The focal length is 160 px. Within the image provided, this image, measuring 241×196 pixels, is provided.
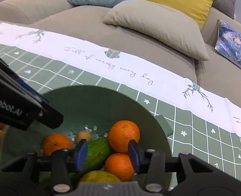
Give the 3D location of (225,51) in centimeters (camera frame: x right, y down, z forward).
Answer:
(58.9, -26.5, 70.8)

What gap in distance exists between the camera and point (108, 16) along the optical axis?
1.927 ft

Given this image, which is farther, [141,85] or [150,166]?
[141,85]

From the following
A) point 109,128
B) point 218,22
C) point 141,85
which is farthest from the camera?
point 218,22

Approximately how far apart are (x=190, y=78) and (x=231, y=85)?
0.23 metres

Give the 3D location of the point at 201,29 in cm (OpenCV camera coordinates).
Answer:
(52.8, -44.5, 84.4)

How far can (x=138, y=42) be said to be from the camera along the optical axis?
21.56 inches

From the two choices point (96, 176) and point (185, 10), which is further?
point (185, 10)

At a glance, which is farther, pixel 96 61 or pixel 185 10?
pixel 185 10

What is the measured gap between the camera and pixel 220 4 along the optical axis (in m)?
0.81

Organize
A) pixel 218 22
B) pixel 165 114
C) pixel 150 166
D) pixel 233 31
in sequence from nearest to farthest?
1. pixel 150 166
2. pixel 165 114
3. pixel 233 31
4. pixel 218 22

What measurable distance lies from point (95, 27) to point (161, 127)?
50.5cm

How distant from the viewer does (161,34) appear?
0.55 metres

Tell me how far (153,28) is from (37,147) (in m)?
0.55

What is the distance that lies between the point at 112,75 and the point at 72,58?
0.396 feet

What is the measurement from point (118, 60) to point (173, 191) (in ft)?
1.36

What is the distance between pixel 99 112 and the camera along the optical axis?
0.24 meters

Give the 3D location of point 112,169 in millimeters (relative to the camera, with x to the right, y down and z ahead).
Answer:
(-9, 91, 186)

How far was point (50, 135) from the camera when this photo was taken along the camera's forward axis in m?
0.20

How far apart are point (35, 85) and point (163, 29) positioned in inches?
19.12

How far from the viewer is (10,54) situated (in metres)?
0.35

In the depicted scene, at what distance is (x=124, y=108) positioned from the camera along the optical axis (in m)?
0.23

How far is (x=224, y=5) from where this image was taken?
804 mm
